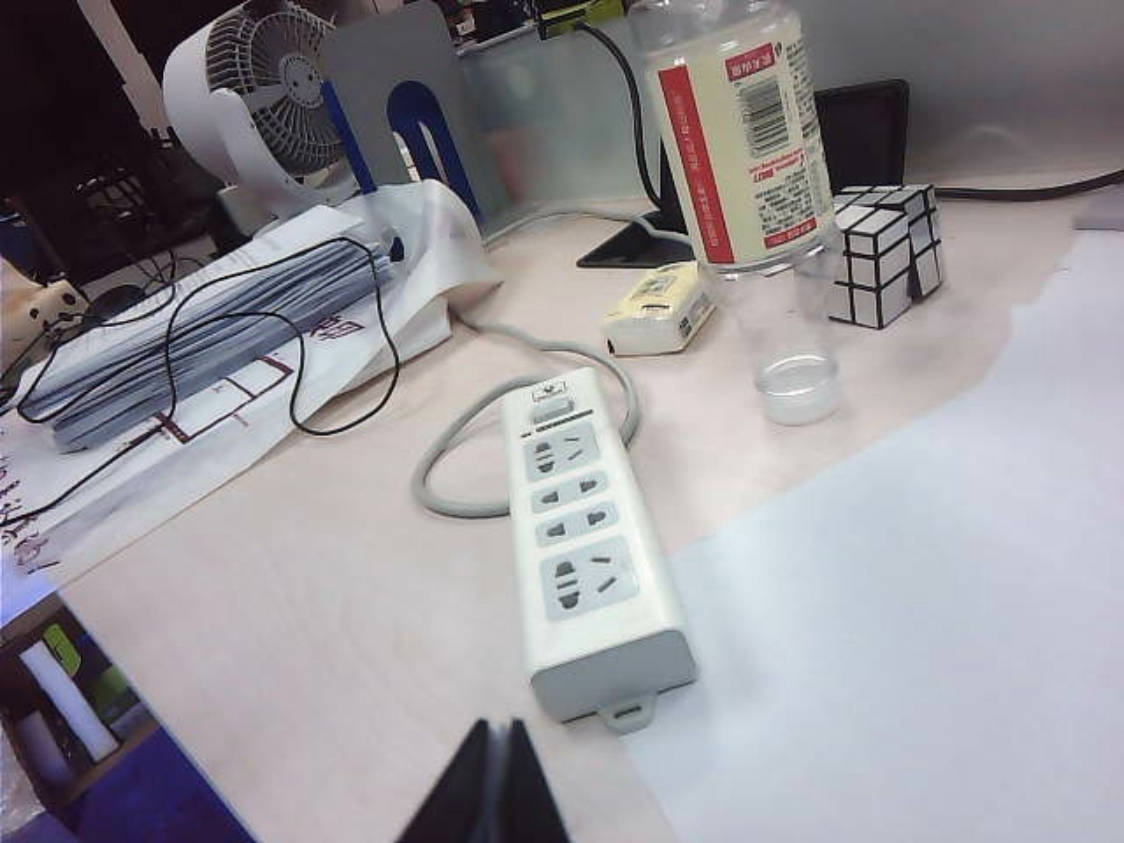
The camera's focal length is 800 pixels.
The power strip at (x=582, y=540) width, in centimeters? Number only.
5.5

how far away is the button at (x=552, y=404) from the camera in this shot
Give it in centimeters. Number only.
40.4

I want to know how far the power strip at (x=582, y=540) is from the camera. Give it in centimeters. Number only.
31.2

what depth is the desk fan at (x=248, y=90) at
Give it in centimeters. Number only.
91.0

